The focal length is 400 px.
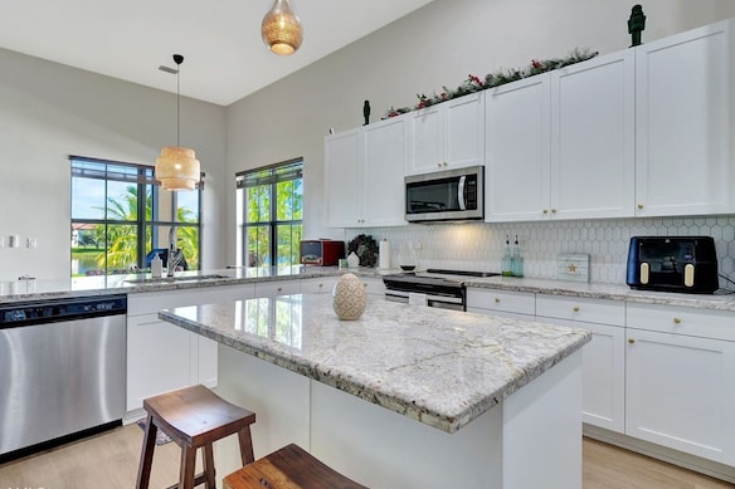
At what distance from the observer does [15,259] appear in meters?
4.67

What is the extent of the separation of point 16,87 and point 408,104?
4.74m

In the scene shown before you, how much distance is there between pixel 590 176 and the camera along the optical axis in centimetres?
260

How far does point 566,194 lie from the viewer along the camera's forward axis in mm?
2710

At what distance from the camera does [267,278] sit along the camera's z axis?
3.37 m

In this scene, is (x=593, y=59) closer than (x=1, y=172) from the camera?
Yes

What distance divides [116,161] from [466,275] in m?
5.11

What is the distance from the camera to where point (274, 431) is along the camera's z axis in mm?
1565

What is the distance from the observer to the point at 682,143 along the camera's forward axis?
2247 millimetres

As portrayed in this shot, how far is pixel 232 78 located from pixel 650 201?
210 inches

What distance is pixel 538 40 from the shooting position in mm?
3223

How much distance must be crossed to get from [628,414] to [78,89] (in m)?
6.78

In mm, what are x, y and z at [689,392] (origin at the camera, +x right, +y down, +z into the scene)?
(1654, 763, 2063)

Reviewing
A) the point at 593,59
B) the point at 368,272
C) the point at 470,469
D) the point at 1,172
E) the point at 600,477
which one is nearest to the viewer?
the point at 470,469

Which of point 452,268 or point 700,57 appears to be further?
point 452,268

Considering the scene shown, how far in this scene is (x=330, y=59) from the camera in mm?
5006

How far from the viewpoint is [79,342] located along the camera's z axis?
2463mm

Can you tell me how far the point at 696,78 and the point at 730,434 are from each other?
1.86 metres

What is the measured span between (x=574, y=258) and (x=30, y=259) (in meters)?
5.94

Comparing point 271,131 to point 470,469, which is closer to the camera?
point 470,469

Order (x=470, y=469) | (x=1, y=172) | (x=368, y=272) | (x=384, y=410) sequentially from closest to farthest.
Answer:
(x=470, y=469)
(x=384, y=410)
(x=368, y=272)
(x=1, y=172)

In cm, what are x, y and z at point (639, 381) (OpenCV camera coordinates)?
(150, 75, 220)

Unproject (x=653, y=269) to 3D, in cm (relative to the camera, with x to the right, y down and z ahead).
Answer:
(170, 15, 237)
